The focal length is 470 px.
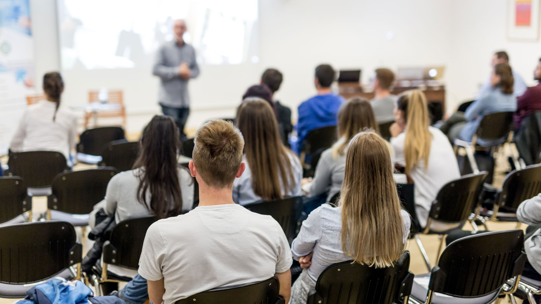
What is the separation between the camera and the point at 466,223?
3881mm

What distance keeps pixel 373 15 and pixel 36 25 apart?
19.3 feet

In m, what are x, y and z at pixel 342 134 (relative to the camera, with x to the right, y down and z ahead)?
(0.44, -0.11, 2.90)

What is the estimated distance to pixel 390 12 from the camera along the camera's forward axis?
910 centimetres

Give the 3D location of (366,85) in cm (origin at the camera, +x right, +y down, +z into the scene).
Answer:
(174, -121, 848)

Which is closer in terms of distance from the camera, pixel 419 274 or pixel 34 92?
pixel 419 274

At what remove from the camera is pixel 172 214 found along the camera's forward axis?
2.19 m

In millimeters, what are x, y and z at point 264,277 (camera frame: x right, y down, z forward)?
(-20, 391, 1452)

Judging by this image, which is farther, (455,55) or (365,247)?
(455,55)

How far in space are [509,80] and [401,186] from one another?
284cm

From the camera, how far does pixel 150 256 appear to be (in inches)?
54.4

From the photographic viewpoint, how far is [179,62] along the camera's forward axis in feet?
18.6

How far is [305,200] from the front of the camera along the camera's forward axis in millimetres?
2752

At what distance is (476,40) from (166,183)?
819 cm

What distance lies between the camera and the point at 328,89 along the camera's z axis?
450 centimetres

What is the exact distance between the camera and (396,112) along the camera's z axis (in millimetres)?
3035

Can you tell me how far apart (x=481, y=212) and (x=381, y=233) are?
6.24 feet

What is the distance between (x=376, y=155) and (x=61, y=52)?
6785mm

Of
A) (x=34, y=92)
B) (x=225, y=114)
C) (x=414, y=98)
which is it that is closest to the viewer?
(x=414, y=98)

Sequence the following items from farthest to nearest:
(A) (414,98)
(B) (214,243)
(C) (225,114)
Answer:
1. (C) (225,114)
2. (A) (414,98)
3. (B) (214,243)

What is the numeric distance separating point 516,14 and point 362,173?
7255 millimetres

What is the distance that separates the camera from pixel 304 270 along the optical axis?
1857 millimetres

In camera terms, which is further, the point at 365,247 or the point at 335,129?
the point at 335,129
